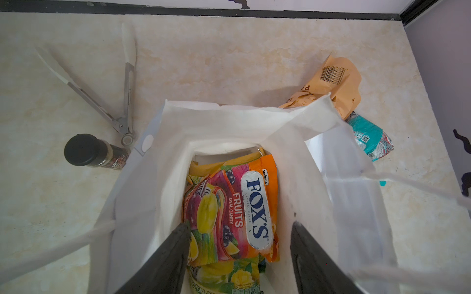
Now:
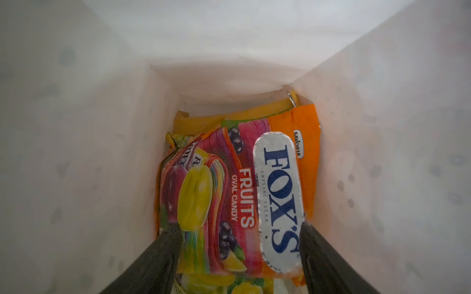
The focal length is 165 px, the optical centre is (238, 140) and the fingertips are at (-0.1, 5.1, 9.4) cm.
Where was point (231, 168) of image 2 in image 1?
[228, 193]
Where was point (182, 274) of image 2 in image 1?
[198, 268]
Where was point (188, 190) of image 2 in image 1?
[202, 209]
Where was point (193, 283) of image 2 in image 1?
[205, 276]
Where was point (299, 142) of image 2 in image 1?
[266, 176]
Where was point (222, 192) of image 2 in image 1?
[223, 208]
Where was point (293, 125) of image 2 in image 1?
[262, 166]
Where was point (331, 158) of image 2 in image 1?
[283, 183]
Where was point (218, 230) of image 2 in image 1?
[222, 230]
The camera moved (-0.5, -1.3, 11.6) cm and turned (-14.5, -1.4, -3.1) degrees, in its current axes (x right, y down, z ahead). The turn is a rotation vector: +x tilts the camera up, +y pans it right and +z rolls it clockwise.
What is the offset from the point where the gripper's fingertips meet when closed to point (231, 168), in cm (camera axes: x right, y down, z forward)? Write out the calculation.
Match in image 1: (228, 193)
Lens distortion: small, but non-square pixels can throw off triangulation
Estimated depth ≈ 14.8 cm
Right of the camera = (x − centre x) × depth / focal length = (231 − 238) × 14.8 / 165 = -0.6 cm
Down from the camera = (y − centre y) × depth / focal length = (168 − 140) × 14.8 / 165 = 2.5 cm
Offset = (right, down, depth) − fingertips = (-0.6, 2.5, 14.8) − (-0.1, 5.1, 9.4) = (-0.5, -2.6, 5.4) cm
If I closed now, would that point be between the fingertips? no
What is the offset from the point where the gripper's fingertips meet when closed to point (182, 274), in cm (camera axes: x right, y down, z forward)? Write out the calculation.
Match in image 1: (198, 268)
Lens distortion: small
Corrected for the turn = (198, 268) rotated by (14.5, 1.4, 3.1) degrees = (203, 209)
Disparity in y = 209 − 274 = -65 px
Pixels from centre = 209 − 140 = 69 px
Depth = (focal length × move down − pixels from centre × move ahead) / disparity = (165 × (-1.3) − 69 × 11.6) / (-65) = (-214.5 − 800.4) / (-65) = -1014.9 / (-65) = 15.6 cm
Right of the camera ≈ -5.2 cm
Down from the camera ≈ 11.9 cm
Offset = (right, down, depth) − fingertips = (-5.2, 11.9, 15.6) − (-0.1, 5.1, 9.4) = (-5.1, 6.8, 6.2) cm
If I closed now, would that point be between the fingertips? no
